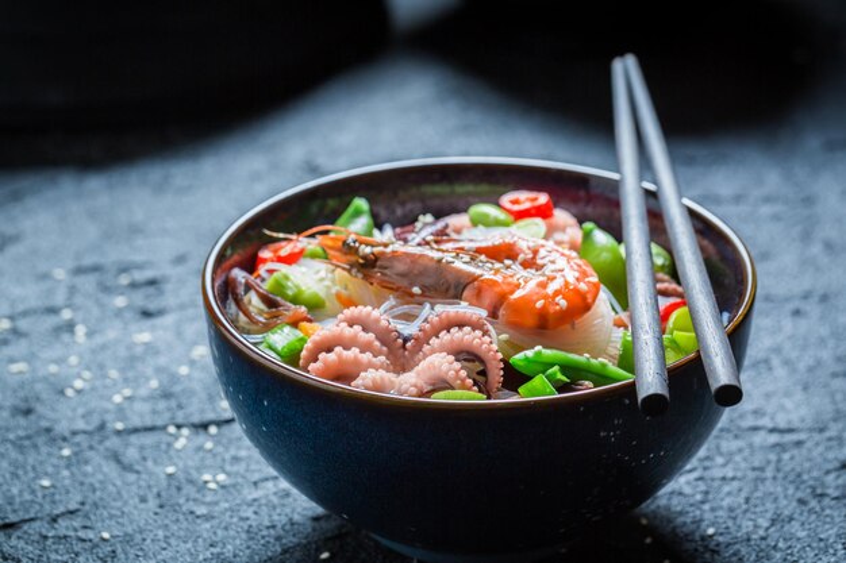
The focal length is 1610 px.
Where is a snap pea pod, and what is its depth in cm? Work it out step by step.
Pixel: (569, 366)
Endpoints: (511, 358), (633, 376)
Apparent span = sqrt((633 - 511)^2 + (376 - 358)^2) = 123 px
Actual span ≈ 3.4 cm
Depth = focal length * actual span / apparent span = 1610 * 3.4 / 123 = 44.5 cm
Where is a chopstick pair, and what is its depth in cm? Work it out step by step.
Pixel: (643, 254)
Endpoints: (622, 57), (716, 403)
Apparent span = sqrt((716 - 622)^2 + (403 - 57)^2) = 359 px
Actual span ≈ 9.7 cm
Depth = focal length * actual span / apparent span = 1610 * 9.7 / 359 = 43.5 cm
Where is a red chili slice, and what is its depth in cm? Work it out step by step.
Pixel: (527, 204)
Endpoints: (500, 201), (554, 207)
Apparent span = sqrt((554 - 500)^2 + (207 - 201)^2) = 54 px
Actual span ≈ 1.8 cm
Depth = focal length * actual span / apparent span = 1610 * 1.8 / 54 = 53.7 cm
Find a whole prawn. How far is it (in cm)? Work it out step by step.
Pixel: (477, 273)
Endpoints: (318, 240), (596, 292)
Apparent span = sqrt((596 - 318)^2 + (292 - 240)^2) = 283 px
Actual span ≈ 8.3 cm
Depth = focal length * actual span / apparent span = 1610 * 8.3 / 283 = 47.2 cm
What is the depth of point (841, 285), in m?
0.671
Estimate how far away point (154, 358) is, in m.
0.618
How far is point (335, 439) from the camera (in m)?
0.426
